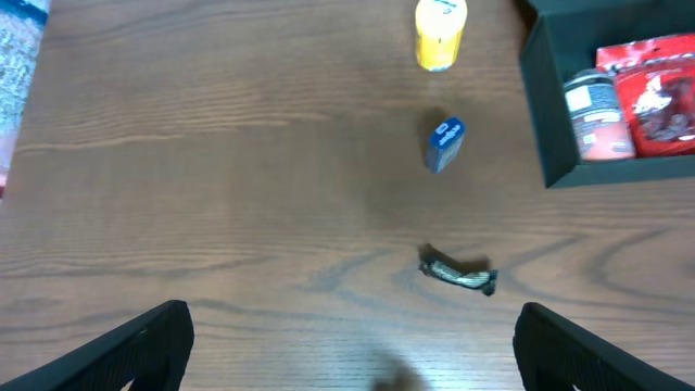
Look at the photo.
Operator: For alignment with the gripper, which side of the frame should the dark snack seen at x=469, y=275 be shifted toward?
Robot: left
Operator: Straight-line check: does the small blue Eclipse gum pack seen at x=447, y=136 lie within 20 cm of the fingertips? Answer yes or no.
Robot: no
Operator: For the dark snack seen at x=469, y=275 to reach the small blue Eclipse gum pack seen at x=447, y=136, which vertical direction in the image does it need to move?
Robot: up
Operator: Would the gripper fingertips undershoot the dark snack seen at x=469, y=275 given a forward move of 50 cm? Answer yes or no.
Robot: no
